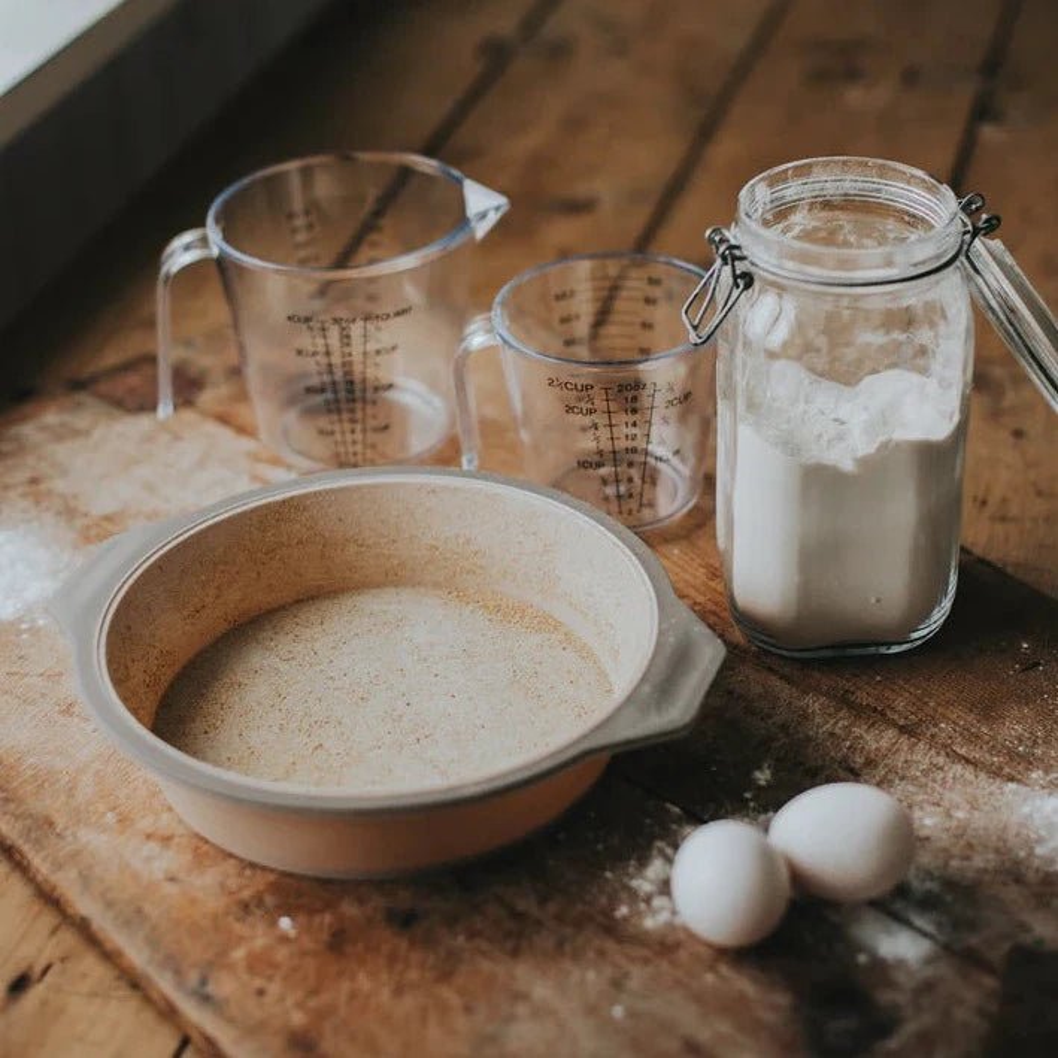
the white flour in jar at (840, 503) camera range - 37.8 inches
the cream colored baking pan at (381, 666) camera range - 39.3 inches
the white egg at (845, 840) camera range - 34.3 inches
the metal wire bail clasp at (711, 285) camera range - 38.3 inches
